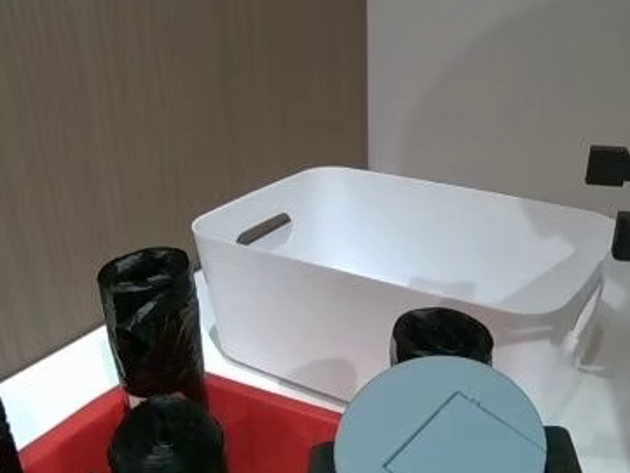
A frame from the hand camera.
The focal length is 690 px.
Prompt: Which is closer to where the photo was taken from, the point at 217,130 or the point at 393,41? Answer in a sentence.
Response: The point at 217,130 is nearer.

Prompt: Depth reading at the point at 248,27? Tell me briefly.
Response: About 73.1 cm from the camera.

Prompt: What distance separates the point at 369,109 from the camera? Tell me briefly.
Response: Close to 95.5 cm.

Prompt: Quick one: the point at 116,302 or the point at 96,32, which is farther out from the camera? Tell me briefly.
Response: The point at 96,32, by depth.

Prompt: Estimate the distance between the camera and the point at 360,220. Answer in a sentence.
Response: That's 66.8 cm.

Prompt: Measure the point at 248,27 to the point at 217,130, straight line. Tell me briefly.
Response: About 11.4 cm.

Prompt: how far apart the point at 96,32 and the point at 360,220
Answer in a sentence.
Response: It's about 27.9 cm.

